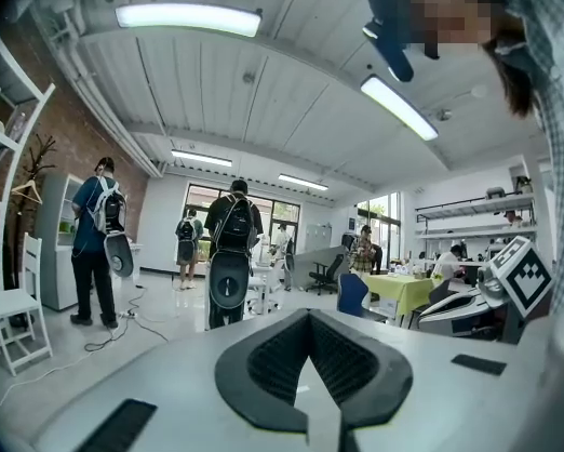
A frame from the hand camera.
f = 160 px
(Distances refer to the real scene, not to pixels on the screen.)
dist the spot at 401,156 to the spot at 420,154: 1.2 feet
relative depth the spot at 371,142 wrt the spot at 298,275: -6.2 feet
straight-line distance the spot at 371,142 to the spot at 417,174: 4.8 feet
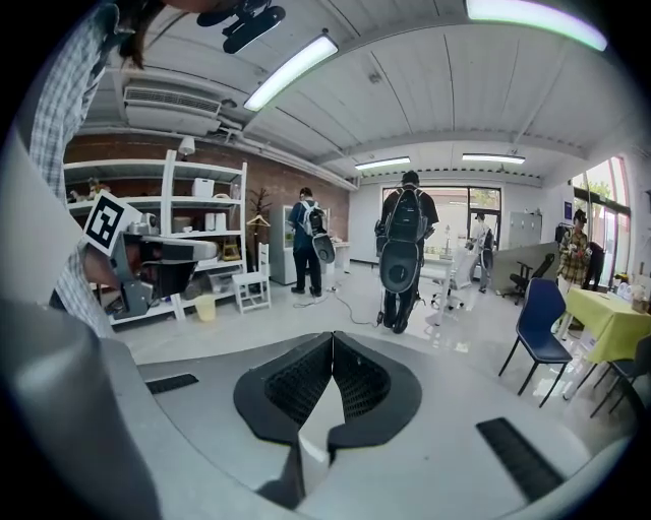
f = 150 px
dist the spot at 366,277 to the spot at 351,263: 5.3 feet
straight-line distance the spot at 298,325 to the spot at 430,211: 5.7 feet
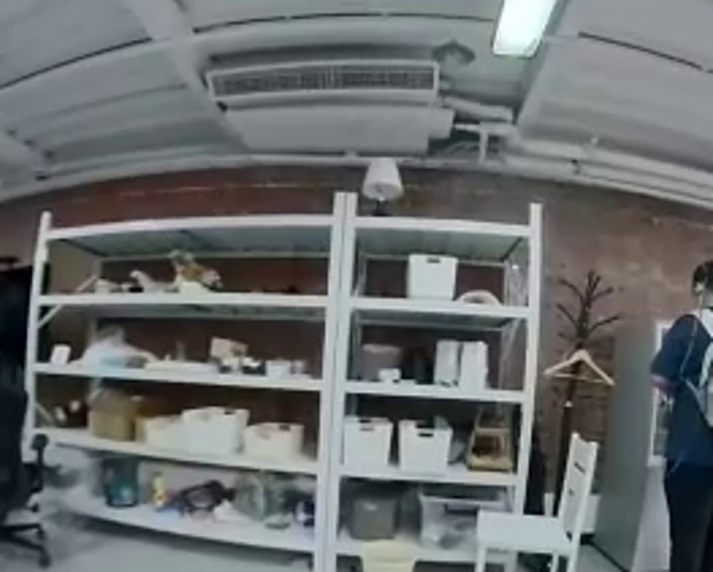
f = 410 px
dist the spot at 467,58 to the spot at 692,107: 5.3 feet
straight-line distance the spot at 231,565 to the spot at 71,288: 7.8 feet
